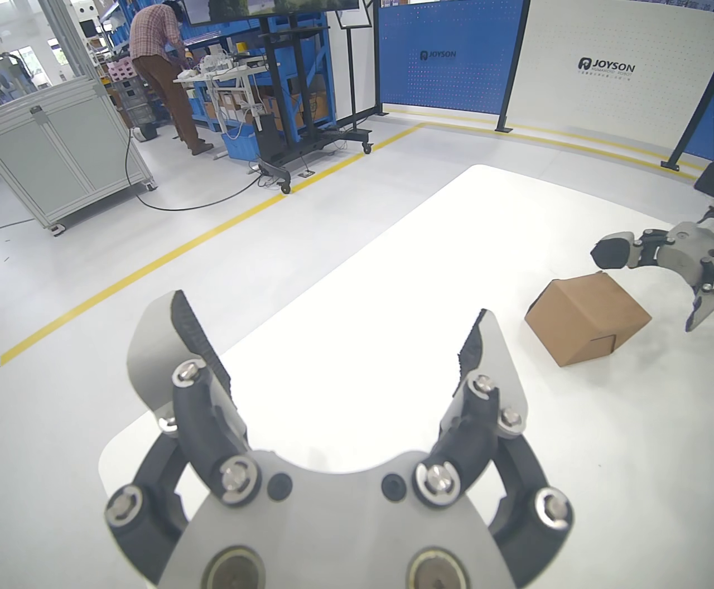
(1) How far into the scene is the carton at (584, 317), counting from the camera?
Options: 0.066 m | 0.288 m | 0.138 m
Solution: 0.288 m
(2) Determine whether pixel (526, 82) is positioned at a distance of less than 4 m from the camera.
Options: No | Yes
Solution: Yes
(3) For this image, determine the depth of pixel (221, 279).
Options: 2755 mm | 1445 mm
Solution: 1445 mm
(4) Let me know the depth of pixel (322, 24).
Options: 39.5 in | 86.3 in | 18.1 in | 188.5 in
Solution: 86.3 in
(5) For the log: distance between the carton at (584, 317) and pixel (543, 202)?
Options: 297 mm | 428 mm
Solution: 428 mm
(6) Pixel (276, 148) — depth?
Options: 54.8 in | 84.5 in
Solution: 84.5 in
